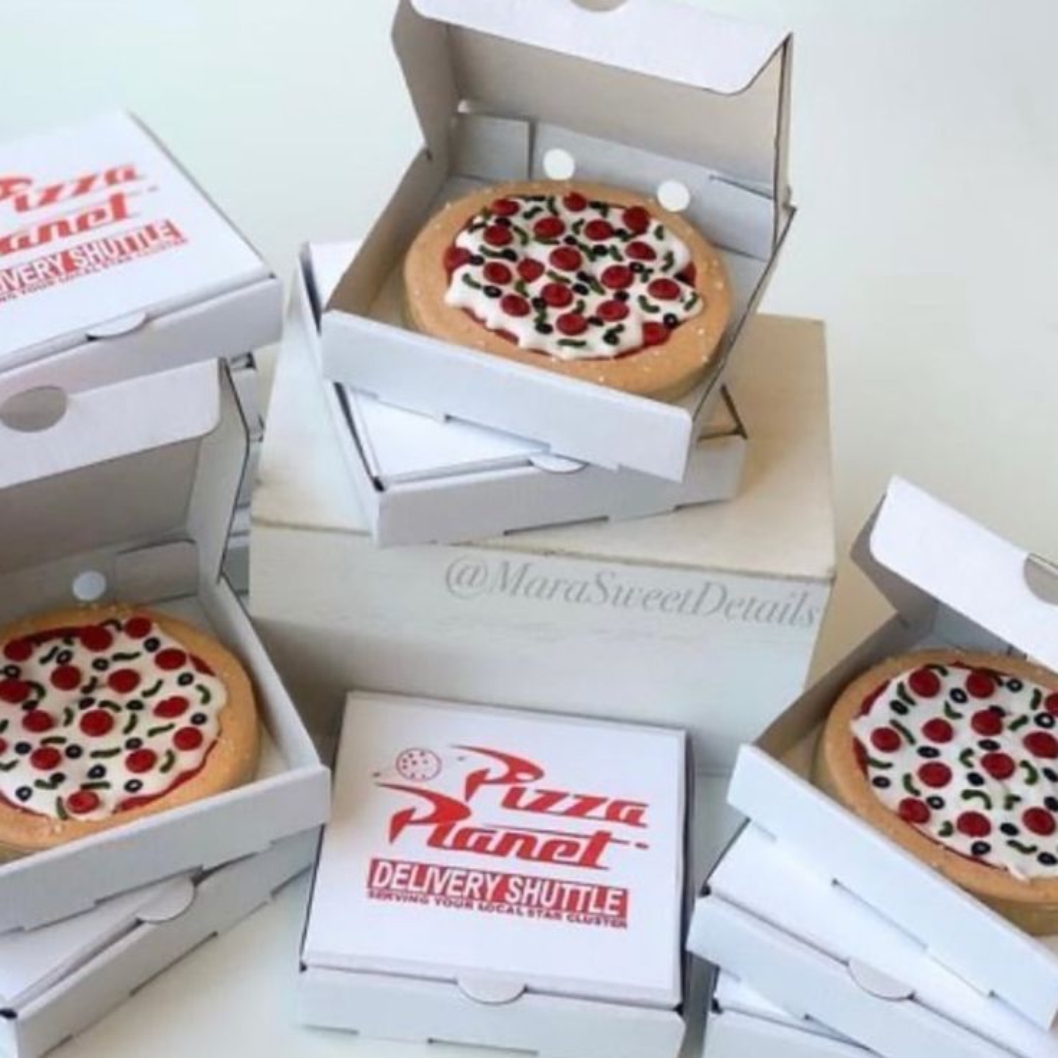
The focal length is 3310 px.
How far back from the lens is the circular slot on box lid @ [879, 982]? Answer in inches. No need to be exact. ~33 inches
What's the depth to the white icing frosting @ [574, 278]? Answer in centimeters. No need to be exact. ~89 centimeters
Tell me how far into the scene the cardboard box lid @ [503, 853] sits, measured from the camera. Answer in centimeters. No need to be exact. ~87 centimeters
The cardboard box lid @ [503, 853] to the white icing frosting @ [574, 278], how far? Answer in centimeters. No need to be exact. ~15 centimeters
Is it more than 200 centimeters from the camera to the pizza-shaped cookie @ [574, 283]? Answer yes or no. No
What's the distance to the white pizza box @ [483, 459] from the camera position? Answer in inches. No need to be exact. ~34 inches
